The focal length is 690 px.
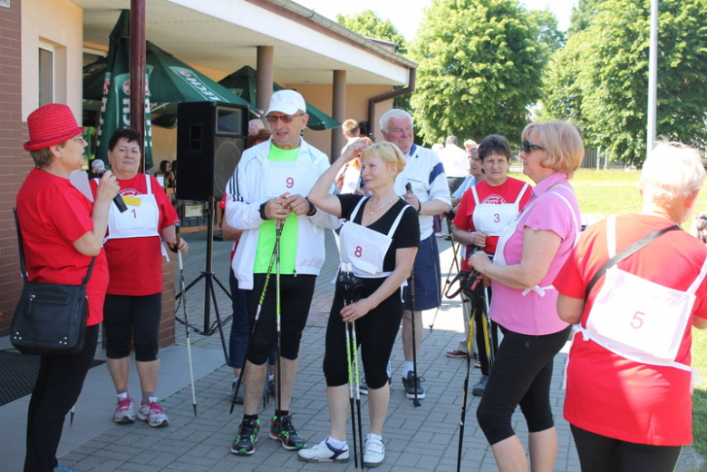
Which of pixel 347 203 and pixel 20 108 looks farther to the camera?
pixel 20 108

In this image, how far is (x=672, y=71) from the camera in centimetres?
3919

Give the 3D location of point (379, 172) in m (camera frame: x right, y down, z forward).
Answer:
(0.15, -0.36, 3.96)

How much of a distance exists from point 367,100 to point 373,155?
16.8 meters

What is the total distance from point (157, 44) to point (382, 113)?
946 cm

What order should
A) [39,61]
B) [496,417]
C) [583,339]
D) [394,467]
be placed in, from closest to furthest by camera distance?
1. [583,339]
2. [496,417]
3. [394,467]
4. [39,61]

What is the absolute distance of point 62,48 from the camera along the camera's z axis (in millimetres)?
8414

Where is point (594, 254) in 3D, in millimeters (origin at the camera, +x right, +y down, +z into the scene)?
(877, 68, 2500)

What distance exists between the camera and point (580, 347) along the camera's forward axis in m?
2.58

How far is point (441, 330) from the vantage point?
756 centimetres

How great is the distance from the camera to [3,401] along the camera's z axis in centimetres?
490

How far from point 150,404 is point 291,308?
127 centimetres

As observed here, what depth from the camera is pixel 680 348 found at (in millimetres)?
2430

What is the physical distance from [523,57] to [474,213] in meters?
34.7

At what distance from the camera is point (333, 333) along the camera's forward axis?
3.98 m

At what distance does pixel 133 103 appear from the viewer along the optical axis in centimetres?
555

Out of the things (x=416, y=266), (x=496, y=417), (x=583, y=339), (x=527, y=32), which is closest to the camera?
(x=583, y=339)

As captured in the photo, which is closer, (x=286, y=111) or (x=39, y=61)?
(x=286, y=111)

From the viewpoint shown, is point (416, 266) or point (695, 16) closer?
point (416, 266)

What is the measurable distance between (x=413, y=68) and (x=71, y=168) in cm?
1724

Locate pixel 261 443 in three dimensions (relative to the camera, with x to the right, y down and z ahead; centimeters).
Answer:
(-59, 132, 438)

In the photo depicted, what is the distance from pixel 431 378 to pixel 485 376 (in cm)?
60

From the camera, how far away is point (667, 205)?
2.49 metres
